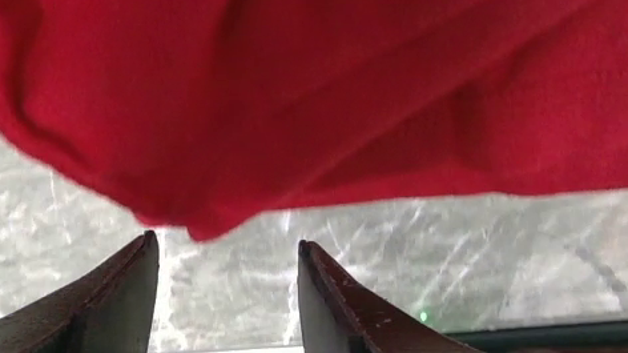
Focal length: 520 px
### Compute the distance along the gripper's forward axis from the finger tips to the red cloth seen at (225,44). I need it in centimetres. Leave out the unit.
2.9

